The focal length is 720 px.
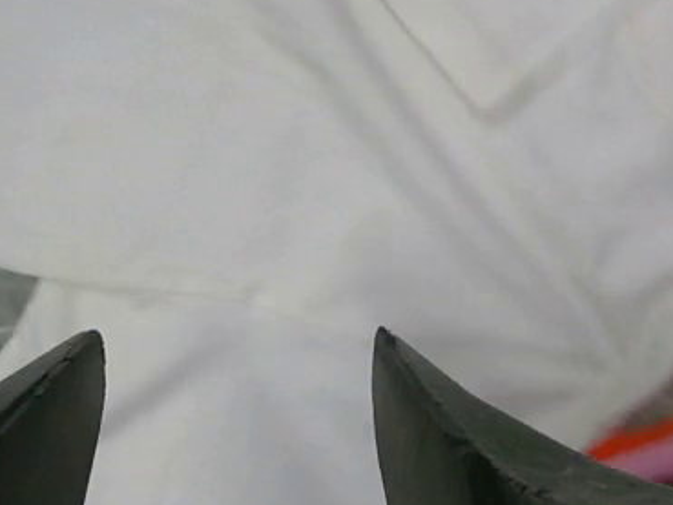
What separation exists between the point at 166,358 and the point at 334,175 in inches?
3.97

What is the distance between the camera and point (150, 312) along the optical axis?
0.937 ft

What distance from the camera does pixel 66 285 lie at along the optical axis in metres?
0.28

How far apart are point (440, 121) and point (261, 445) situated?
150 millimetres

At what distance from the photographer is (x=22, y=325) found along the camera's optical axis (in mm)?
285

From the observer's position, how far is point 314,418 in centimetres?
29.6

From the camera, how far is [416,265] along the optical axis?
0.941 feet

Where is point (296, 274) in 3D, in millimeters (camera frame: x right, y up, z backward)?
(-16, -9, -285)

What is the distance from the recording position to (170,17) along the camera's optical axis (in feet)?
0.87

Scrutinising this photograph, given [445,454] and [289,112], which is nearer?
[445,454]

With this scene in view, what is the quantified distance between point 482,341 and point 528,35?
118mm

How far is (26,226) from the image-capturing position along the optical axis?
0.28 meters

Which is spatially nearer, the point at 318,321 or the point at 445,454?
the point at 445,454

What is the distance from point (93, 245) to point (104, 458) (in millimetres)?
93

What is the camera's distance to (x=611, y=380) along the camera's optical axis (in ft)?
0.98

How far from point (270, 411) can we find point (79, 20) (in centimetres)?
17.2

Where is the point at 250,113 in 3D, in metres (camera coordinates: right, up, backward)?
(-0.033, 0.053, -0.274)

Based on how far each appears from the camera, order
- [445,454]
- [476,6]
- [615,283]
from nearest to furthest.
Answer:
[445,454], [476,6], [615,283]

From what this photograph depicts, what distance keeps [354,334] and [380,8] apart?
0.412ft

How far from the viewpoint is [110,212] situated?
0.28 metres

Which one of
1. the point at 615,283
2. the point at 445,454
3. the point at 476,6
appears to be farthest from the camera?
the point at 615,283

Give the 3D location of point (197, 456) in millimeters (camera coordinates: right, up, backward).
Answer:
(-59, -86, -298)
